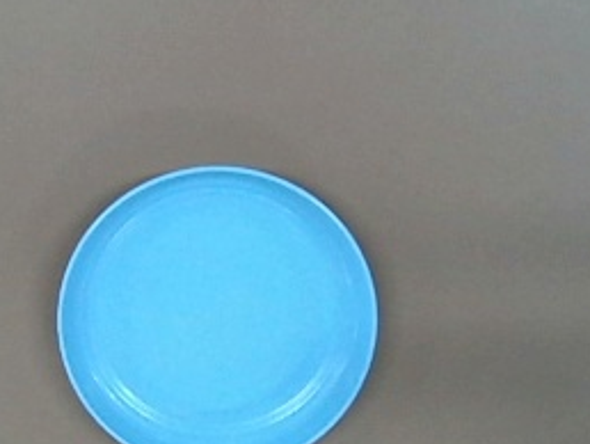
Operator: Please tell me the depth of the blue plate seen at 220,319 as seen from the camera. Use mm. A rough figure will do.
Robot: 567 mm
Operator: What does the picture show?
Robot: A round, empty blue plate sits on a plain grey-brown surface.
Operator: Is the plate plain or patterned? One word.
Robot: Plain
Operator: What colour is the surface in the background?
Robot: Greyish brown
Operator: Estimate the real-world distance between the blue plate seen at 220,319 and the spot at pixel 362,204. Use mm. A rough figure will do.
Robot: 115 mm
